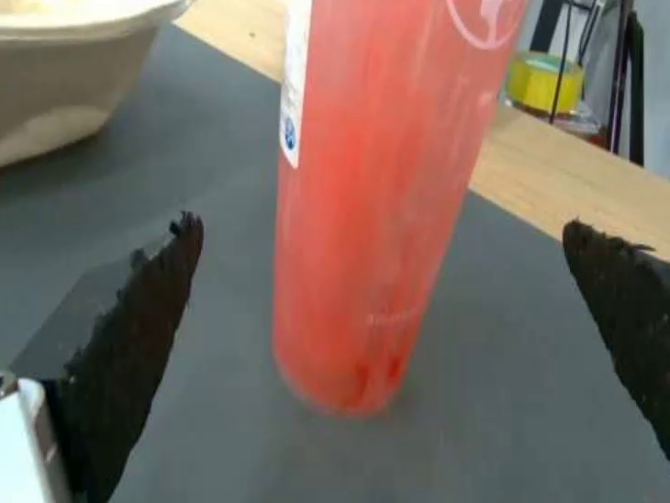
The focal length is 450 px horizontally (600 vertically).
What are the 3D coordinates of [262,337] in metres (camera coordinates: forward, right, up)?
(0.210, -0.034, -0.030)

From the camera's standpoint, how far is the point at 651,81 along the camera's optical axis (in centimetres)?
203.4

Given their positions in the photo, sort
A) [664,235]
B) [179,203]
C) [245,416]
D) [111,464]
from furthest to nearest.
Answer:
1. [664,235]
2. [179,203]
3. [245,416]
4. [111,464]

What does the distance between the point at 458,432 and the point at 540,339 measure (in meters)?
0.083

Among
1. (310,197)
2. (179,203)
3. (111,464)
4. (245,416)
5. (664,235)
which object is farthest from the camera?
(664,235)

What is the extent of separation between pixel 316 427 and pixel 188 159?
0.587 ft

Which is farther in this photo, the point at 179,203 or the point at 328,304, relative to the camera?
the point at 179,203

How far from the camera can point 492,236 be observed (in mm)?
311

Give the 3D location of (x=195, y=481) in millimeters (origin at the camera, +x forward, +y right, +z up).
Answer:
(160, -49, -61)

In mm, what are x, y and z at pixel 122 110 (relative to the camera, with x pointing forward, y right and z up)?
(329, -156, 78)

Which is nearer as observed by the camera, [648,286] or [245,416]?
[648,286]

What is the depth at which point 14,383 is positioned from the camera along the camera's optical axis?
0.238ft

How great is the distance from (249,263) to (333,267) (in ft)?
0.348

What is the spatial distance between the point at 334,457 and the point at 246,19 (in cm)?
48.2

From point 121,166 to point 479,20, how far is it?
24.2 centimetres

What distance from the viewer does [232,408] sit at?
0.182 meters

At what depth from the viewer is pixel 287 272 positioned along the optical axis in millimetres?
164

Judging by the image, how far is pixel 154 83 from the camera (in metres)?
0.368

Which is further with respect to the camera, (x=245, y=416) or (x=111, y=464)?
(x=245, y=416)

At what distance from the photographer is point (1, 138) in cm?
21.4

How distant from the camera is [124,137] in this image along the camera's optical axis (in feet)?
1.002

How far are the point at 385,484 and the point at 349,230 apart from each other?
0.265ft

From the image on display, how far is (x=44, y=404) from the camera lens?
72 mm
